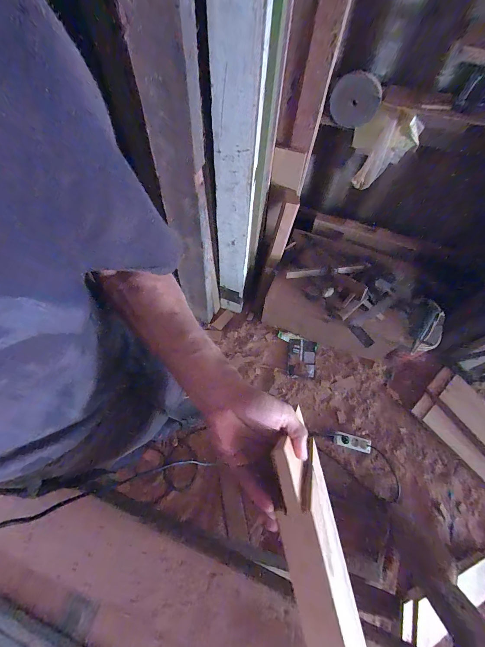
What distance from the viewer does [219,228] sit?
3.255ft

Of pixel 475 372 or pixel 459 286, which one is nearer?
pixel 459 286

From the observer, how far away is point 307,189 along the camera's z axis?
47.98 inches

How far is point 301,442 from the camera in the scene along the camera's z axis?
0.306 m

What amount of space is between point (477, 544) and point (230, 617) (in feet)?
3.509

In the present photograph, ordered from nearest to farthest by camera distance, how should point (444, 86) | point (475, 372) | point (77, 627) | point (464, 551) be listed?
point (444, 86)
point (77, 627)
point (464, 551)
point (475, 372)

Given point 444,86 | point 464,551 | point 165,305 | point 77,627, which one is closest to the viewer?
point 165,305

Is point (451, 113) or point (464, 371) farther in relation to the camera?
point (464, 371)

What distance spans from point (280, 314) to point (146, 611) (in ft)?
3.502

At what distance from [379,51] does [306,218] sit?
66.3cm

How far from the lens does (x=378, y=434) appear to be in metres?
1.242

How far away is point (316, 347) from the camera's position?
4.446 ft

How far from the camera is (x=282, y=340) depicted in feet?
4.588

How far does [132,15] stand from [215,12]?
0.515 feet

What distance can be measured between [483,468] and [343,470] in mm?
572

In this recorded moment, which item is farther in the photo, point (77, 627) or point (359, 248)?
point (359, 248)

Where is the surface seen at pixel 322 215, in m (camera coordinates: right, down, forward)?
(0.369, -0.496, 1.276)

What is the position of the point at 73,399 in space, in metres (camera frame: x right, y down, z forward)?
(-0.175, 0.078, 0.289)

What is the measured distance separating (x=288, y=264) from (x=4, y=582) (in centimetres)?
147.4

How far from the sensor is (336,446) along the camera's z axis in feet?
4.090

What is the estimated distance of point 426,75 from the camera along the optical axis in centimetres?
69.2

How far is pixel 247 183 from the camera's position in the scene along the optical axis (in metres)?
0.803

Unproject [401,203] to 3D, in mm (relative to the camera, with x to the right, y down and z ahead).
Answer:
(623, -472, 1092)
